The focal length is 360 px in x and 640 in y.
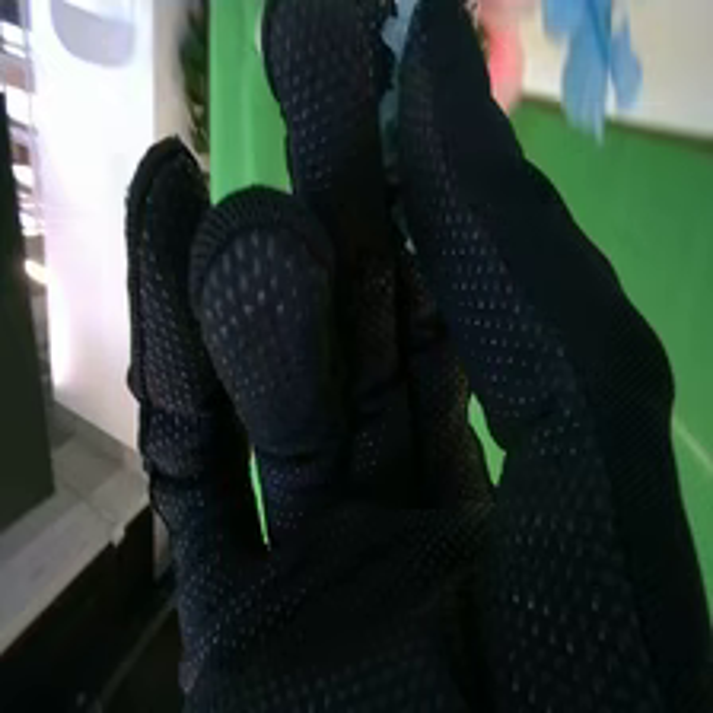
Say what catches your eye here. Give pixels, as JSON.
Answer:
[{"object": "pale blue bloom", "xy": [393, 30]}]

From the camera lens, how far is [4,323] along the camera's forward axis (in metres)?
0.488

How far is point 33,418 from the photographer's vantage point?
537mm

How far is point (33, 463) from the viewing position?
1.794 ft

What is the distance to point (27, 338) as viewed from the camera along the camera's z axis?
514 millimetres
